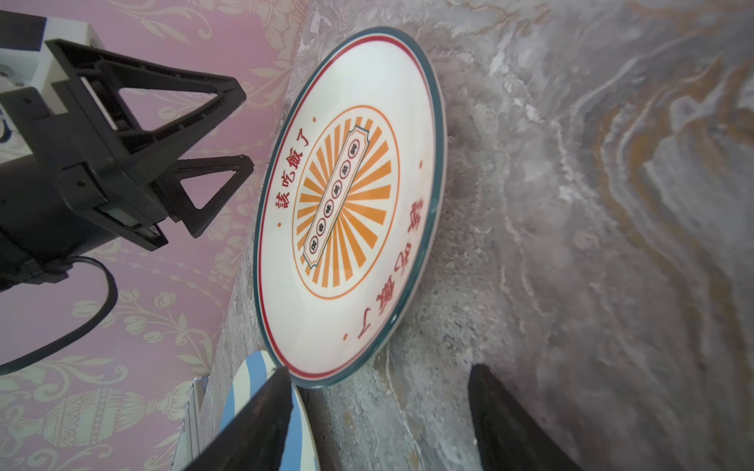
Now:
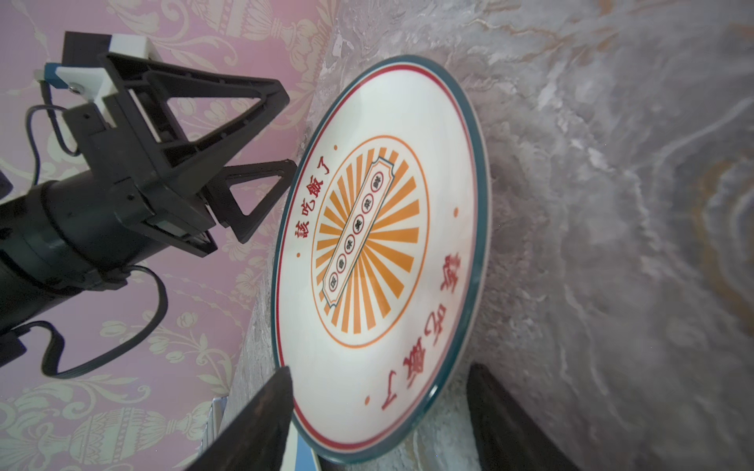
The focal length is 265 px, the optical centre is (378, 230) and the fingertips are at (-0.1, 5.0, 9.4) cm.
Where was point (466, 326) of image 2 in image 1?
[425, 250]
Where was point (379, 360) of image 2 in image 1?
[356, 303]
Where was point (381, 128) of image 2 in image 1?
[357, 98]
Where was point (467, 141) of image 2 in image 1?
[429, 101]
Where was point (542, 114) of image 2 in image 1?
[493, 79]
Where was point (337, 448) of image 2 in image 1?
[316, 377]
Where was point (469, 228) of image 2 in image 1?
[429, 174]
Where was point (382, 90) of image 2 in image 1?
[357, 63]
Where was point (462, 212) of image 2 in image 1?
[425, 163]
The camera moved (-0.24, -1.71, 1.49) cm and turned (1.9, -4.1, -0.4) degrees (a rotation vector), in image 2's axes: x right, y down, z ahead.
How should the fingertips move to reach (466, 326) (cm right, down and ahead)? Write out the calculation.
Match in image 1: (425, 250)
Lens distortion: small
Without the rotation = (425, 250) rotated by (-1.9, 4.1, 0.4) degrees = (445, 260)
Parallax in y = 260 − 326 = -66 px
Pixels from centre = 260 − 230 = 30 px
Depth = (focal length × move down − pixels from centre × move ahead) ÷ parallax = (265 × (-1.71) − 30 × 1.49) ÷ (-66) = (-453.15 − 44.7) ÷ (-66) = -497.85 ÷ (-66) = 7.5 cm
Right of the camera = (x − centre x) × depth ÷ focal length = (466 − 378) × 7.5 ÷ 265 = 2.5 cm
Down from the camera = (y − centre y) × depth ÷ focal length = (326 − 230) × 7.5 ÷ 265 = 2.7 cm
Offset = (right, down, depth) − fingertips = (2.5, 2.7, 7.5) − (-0.1, 5.0, 9.4) = (2.6, -2.3, -1.9) cm
Would the fingertips close on that exact spot? no
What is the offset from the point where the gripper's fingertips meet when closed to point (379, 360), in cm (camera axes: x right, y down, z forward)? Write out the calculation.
Match in image 1: (356, 303)
Lens distortion: small
Without the rotation = (356, 303) rotated by (-1.9, 4.1, 0.4) degrees = (374, 312)
Parallax in y = 312 − 360 = -48 px
Pixels from centre = 312 − 230 = 82 px
Depth = (focal length × move down − pixels from centre × move ahead) ÷ parallax = (265 × (-1.71) − 82 × 1.49) ÷ (-48) = (-453.15 − 122.18) ÷ (-48) = -575.33 ÷ (-48) = 12.0 cm
Right of the camera ≈ 0.0 cm
Down from the camera ≈ 5.5 cm
Offset = (right, down, depth) − fingertips = (0.0, 5.5, 12.0) − (-0.1, 5.0, 9.4) = (0.1, 0.5, 2.6) cm
Would the fingertips close on that exact spot? no
